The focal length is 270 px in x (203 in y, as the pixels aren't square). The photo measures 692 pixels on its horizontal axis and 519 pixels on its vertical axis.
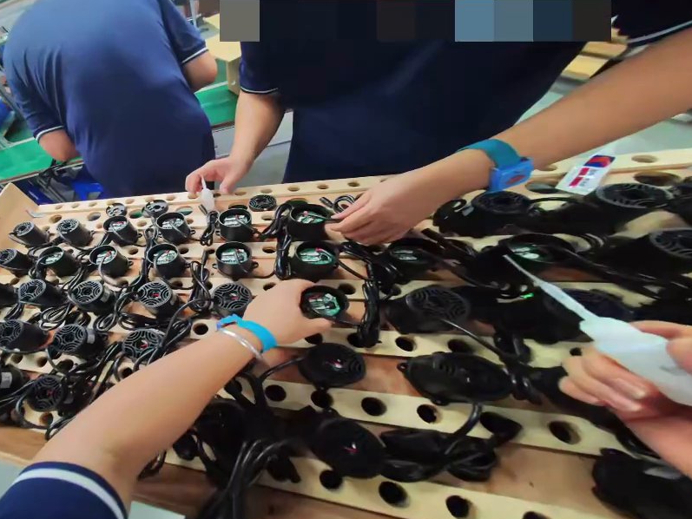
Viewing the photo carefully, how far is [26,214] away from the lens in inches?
16.71

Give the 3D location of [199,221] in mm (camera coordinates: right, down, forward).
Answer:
(-251, -109, 526)

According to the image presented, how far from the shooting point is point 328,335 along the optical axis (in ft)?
1.459

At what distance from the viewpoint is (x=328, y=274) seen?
499 mm

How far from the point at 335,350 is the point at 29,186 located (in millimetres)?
2145

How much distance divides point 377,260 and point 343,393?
244mm

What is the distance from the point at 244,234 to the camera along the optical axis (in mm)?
513

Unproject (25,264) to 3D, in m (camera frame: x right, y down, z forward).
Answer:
(-0.592, 0.007, 0.341)

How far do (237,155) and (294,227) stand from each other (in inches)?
9.18

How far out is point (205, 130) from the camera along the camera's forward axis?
658 millimetres

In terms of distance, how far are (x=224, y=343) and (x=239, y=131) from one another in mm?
583

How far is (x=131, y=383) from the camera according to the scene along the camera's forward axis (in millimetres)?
175

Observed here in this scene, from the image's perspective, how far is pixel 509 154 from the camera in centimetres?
44.3

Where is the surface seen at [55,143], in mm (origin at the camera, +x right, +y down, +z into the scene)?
(-690, -450, 500)

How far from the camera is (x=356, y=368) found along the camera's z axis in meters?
0.365

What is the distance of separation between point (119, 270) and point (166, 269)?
95mm

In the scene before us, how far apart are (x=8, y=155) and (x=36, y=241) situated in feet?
3.796

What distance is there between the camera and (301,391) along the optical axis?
38.6cm
